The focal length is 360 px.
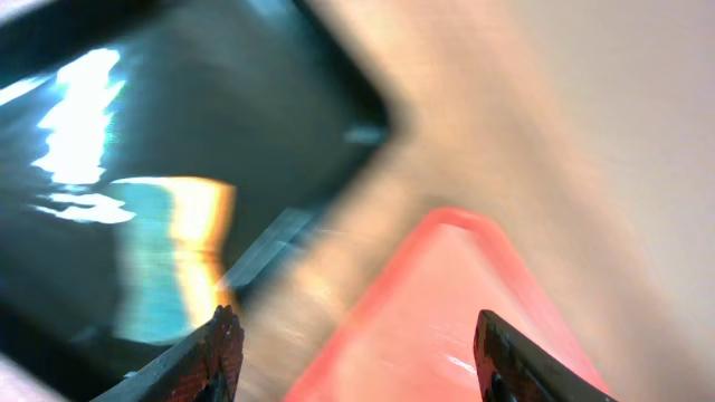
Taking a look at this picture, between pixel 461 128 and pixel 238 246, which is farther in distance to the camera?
pixel 461 128

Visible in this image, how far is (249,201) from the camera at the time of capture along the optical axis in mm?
258

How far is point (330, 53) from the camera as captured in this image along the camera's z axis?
30.0cm

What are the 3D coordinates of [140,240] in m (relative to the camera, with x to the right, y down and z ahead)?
(-0.134, 0.024, 0.221)

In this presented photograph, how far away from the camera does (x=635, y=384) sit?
0.496m

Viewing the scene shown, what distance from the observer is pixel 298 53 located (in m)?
0.286

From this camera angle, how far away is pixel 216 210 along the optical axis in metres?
0.246

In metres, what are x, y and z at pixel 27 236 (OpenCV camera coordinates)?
(-0.180, 0.018, 0.196)

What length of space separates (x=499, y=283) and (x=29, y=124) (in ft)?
1.299

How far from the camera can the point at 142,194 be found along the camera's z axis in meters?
0.224

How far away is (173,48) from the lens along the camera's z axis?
24.1cm

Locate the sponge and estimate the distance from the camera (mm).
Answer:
(179, 251), 232 mm

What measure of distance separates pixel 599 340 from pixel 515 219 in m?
0.218

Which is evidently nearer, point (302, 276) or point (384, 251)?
point (302, 276)

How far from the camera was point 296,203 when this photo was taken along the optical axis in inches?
10.85

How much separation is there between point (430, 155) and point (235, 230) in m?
0.194

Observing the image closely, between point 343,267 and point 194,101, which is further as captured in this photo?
point 343,267

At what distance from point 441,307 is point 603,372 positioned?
298 mm
